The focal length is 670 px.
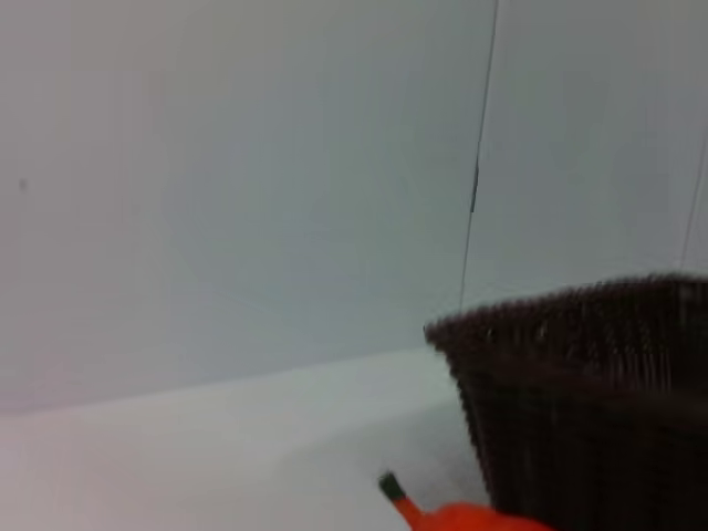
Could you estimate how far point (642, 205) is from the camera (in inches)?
29.33

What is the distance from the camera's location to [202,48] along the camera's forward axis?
1.481 ft

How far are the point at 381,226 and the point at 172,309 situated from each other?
7.30 inches

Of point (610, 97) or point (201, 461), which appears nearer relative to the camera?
point (201, 461)

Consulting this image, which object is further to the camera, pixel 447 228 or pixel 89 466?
pixel 447 228

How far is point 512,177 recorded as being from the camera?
24.81 inches

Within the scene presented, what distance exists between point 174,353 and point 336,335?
140 millimetres

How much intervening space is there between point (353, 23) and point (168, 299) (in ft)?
0.805

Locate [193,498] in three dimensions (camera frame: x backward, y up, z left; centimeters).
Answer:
(-39.9, -13.5, 9.0)

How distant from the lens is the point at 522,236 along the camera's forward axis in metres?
0.657

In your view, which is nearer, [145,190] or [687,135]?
[145,190]

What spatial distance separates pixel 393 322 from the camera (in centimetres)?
59.9

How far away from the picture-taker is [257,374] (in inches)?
21.32

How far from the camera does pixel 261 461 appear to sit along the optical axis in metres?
0.441

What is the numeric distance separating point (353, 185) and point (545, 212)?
22.8cm

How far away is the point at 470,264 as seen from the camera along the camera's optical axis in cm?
63.0

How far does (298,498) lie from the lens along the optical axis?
409 millimetres

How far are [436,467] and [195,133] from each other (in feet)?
0.924

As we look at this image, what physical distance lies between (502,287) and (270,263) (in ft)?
0.833

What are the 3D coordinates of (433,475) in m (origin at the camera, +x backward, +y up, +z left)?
(-0.451, -0.138, -0.058)

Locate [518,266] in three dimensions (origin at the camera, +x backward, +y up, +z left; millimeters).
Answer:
(-664, 2, -169)
